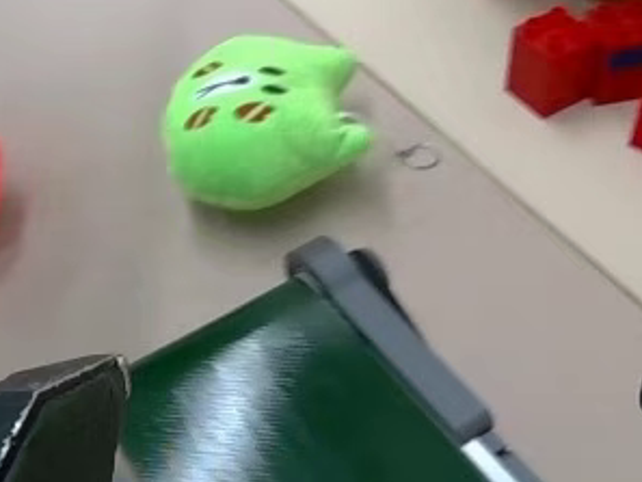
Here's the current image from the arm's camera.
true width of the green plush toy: 0.079 m.
